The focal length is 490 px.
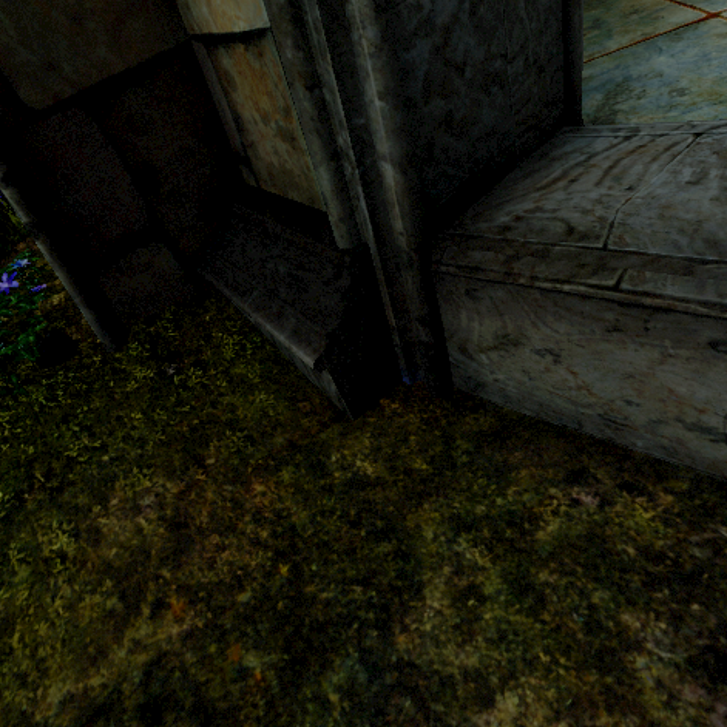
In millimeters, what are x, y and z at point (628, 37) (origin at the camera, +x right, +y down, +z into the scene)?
(1260, -1562, 2548)

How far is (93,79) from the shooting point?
60.9 inches

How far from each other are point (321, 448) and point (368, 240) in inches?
25.5

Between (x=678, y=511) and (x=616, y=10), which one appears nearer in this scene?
(x=678, y=511)

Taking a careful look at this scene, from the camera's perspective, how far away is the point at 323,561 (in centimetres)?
129

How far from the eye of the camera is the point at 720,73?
6.69ft

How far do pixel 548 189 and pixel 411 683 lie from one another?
1.23 meters

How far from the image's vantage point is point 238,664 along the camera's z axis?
1131 millimetres

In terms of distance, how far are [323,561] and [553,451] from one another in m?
0.70

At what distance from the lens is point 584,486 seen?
4.30 feet

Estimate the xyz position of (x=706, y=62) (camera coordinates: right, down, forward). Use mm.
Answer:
(1349, -1194, 2134)

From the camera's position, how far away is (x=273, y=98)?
142 centimetres

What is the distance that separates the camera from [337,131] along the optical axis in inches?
46.2

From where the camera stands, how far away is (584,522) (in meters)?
1.24

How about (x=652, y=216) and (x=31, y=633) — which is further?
(x=31, y=633)

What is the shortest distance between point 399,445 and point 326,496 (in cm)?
27

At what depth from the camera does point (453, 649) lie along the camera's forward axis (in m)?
1.09

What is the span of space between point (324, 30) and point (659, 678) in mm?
1434

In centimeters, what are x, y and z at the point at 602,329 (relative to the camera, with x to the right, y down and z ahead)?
(51, -7, 113)

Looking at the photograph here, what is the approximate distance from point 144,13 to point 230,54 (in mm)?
356

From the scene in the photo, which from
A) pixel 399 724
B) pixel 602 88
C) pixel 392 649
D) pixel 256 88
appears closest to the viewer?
pixel 399 724

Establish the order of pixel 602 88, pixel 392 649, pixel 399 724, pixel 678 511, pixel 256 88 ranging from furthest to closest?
pixel 602 88
pixel 256 88
pixel 678 511
pixel 392 649
pixel 399 724

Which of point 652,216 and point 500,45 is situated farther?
point 500,45
